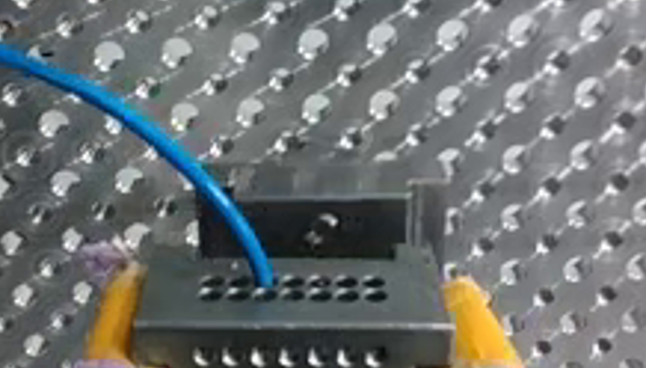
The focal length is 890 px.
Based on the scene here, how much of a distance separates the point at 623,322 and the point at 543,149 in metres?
0.071

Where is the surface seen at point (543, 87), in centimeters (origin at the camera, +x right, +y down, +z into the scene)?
(6.4, -2.8, 26.4)

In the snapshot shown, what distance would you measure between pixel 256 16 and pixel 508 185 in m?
0.093

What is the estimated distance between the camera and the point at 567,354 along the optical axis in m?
0.304

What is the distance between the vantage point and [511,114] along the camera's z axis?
0.267 meters

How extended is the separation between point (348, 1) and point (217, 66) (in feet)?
0.139

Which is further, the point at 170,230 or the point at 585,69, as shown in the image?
the point at 170,230

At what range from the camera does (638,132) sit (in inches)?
10.64

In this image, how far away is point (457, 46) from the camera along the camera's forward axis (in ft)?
0.846

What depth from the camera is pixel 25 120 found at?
0.874 ft

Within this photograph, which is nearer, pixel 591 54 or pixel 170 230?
pixel 591 54

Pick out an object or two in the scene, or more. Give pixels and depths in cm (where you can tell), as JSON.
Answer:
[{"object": "table", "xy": [611, 13], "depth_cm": 25.4}, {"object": "connector", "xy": [285, 310]}, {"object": "black holder", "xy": [318, 221]}]

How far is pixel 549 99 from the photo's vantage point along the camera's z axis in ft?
0.871

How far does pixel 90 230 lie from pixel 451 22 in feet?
0.425

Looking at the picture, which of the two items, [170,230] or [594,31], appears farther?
[170,230]

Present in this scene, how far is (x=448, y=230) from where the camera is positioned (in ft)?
0.935

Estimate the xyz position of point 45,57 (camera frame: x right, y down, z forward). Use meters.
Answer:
(-0.081, -0.037, 0.258)

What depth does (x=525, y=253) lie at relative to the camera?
0.943 ft
